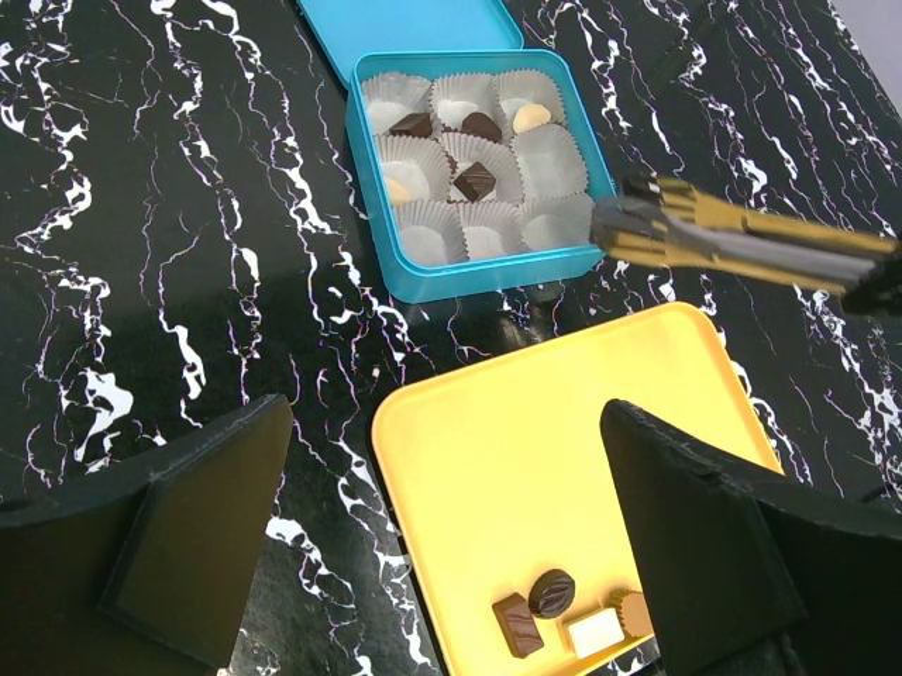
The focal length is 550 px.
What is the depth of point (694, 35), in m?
0.599
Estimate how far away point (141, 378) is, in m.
0.358
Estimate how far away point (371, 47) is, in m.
0.482
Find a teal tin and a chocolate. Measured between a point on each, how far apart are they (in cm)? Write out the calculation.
Teal tin: at (427, 38), depth ~ 50.1 cm
Chocolate: at (553, 595), depth ~ 36.6 cm
Offset across the image ~ 45.8 cm
Depth offset = 50.1 - 36.6 = 13.5 cm
Total distance = sqrt(offset across the image**2 + depth offset**2) = sqrt(45.8**2 + 13.5**2) = 47.7 cm
